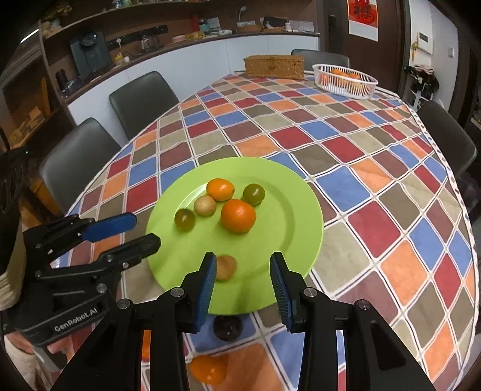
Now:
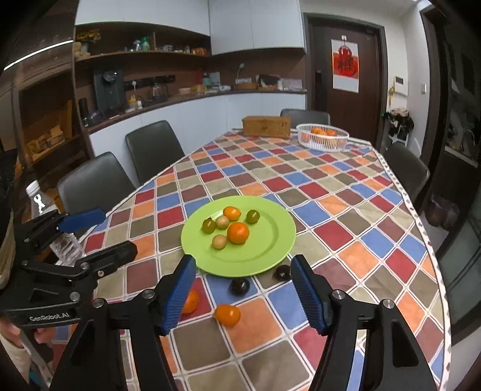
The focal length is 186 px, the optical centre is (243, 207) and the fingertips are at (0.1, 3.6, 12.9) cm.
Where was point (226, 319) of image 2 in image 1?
[207, 377]
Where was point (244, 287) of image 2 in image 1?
[232, 334]
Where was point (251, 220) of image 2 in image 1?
[251, 200]
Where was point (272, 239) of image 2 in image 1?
[285, 234]
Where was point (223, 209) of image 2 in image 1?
[207, 183]
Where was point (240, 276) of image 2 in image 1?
[227, 314]
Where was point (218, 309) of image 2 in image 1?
[193, 366]
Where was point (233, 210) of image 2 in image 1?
[222, 184]
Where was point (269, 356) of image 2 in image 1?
out of view
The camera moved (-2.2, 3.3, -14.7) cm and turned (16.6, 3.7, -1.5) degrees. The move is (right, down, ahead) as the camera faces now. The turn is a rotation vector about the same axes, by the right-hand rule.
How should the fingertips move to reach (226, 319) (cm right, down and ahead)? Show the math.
Match in image 1: (207, 377)
Lens distortion: too large to triangulate
Estimated depth ≈ 20.4 cm
Right of the camera ≈ -2.1 cm
Down from the camera ≈ 14.1 cm
Offset = (right, down, depth) - fingertips = (-2.1, 14.1, 20.4) - (0.1, 3.6, 12.9) = (-2.2, 10.5, 7.5) cm
If I closed now, would that point be between the fingertips? no
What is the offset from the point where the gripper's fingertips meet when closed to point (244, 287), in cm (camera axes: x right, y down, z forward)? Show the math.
Match in image 1: (232, 334)
Lens distortion: too large to triangulate
Estimated depth ≈ 24.6 cm
Right of the camera ≈ 0.1 cm
Down from the camera ≈ 11.4 cm
Offset = (right, down, depth) - fingertips = (0.1, 11.4, 24.6) - (0.1, 3.6, 12.9) = (0.0, 7.8, 11.7) cm
If I closed now, would that point be between the fingertips? no
